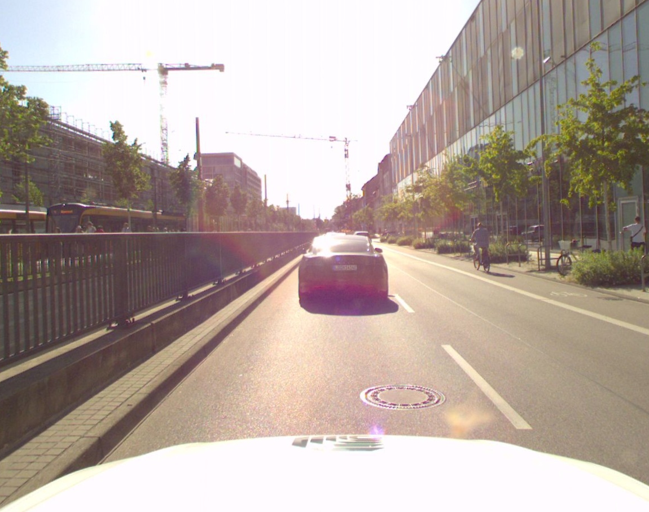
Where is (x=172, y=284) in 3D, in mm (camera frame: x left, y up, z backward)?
(2145, -393, -7782)

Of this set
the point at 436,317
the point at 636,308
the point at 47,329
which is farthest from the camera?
the point at 636,308

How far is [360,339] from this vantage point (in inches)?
293

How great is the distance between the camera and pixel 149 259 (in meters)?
6.83

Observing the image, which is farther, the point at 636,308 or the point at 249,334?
the point at 636,308

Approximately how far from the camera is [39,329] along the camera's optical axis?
14.2ft

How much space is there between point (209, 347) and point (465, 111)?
41407mm

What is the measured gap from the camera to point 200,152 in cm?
3966

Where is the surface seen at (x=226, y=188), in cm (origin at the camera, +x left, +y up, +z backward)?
(799, 544, -4455)

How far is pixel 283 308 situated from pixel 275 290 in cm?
321

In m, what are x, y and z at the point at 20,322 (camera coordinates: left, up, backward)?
(2.20, -0.48, -4.02)

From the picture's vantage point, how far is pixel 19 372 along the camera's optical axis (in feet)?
13.1

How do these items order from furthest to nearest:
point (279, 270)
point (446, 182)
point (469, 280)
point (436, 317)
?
point (446, 182) > point (279, 270) > point (469, 280) > point (436, 317)

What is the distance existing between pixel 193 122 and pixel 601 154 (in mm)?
31538

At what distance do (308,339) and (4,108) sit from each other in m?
11.7

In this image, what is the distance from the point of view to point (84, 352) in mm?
4609

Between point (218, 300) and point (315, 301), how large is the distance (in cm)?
239

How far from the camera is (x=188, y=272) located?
8.51 metres

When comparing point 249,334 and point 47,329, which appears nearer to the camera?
point 47,329

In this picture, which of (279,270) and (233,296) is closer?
(233,296)

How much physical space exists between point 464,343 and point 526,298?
213 inches

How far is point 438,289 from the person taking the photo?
1382cm

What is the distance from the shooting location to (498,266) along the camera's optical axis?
2089 cm
